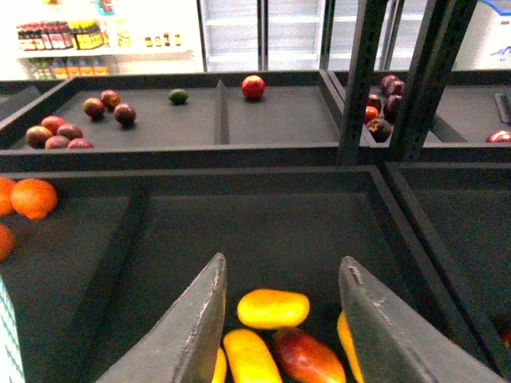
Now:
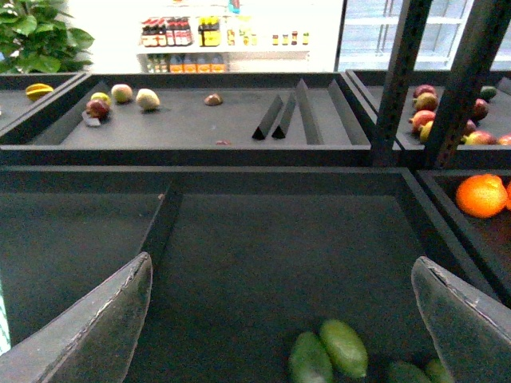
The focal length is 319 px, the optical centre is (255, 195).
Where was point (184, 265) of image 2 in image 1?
hidden
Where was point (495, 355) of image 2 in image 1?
on the gripper
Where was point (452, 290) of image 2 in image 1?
on the gripper
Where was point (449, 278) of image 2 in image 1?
on the gripper
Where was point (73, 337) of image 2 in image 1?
on the gripper
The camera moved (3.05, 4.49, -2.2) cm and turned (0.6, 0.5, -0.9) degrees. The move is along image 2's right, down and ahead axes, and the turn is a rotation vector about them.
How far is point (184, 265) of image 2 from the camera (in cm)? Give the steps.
Match in image 1: hidden, so can't triangulate
Estimated depth ≈ 64.7 cm
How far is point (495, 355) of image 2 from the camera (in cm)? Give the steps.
Match in image 1: it moves with the camera, so can't triangulate
Estimated depth ≈ 7.0 cm
